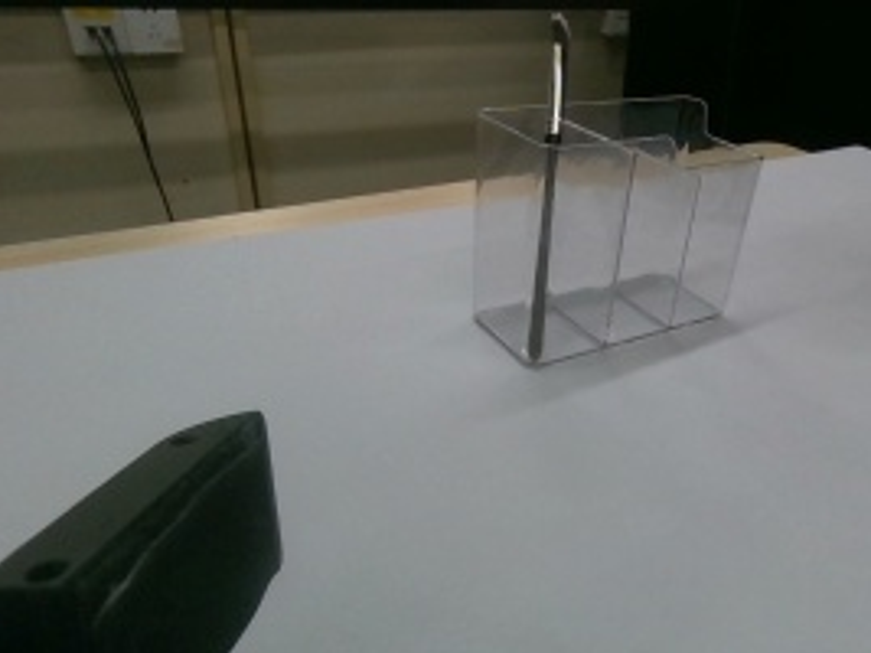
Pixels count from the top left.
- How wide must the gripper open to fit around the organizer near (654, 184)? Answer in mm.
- roughly 130 millimeters
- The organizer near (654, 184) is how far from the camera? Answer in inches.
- roughly 11.9 inches
